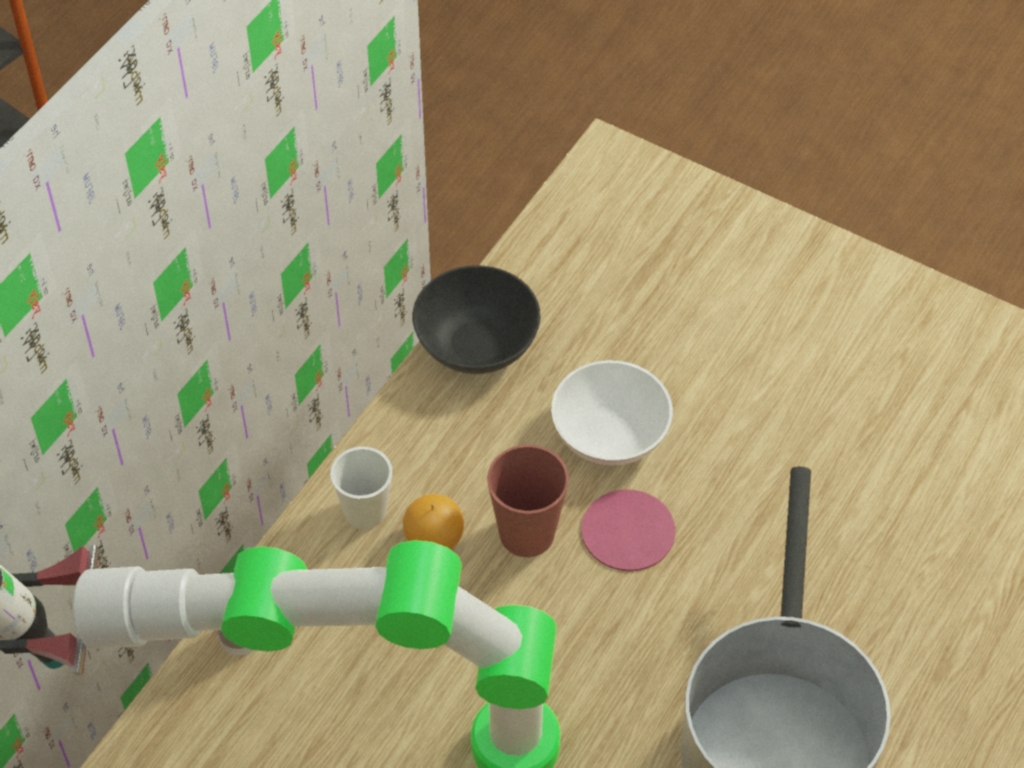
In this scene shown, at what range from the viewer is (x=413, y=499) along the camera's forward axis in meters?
2.354

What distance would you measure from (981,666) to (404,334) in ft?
4.033

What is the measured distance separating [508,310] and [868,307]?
1.400 ft

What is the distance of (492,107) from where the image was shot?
3704 mm

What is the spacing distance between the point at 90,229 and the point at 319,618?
55.4 cm

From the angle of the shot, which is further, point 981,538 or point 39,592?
point 39,592

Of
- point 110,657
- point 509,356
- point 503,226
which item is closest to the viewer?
point 509,356

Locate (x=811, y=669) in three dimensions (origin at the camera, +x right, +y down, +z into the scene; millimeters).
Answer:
(310, 296, 2199)

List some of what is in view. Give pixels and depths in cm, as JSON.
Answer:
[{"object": "bowl", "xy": [476, 318], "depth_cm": 249.5}]

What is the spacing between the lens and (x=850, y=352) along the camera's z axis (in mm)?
2473

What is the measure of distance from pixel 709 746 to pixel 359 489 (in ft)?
1.578

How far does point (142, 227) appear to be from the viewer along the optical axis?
92.96 inches

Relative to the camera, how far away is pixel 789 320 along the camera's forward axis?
250.0cm

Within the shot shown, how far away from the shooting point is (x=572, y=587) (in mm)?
2289

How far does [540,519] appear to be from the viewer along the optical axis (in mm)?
2231

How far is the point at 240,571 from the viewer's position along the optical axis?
2.007 meters

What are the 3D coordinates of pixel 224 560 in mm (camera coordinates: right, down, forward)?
(-403, 248, 2978)

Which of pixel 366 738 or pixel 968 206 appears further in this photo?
pixel 968 206
